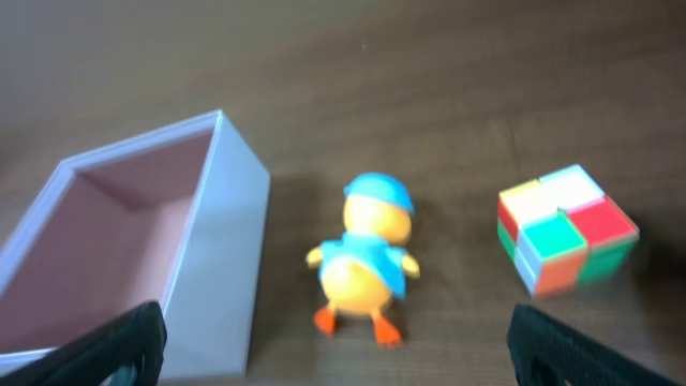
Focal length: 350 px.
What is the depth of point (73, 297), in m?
0.318
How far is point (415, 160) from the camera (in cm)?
31.6
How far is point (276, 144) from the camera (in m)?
0.398
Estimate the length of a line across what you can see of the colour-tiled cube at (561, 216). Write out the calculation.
Real size ≈ 7.1 cm
Opposite edges: (546, 175), (586, 282)
Size in the image = √((586 − 546)² + (282 − 175)²) = 114 px
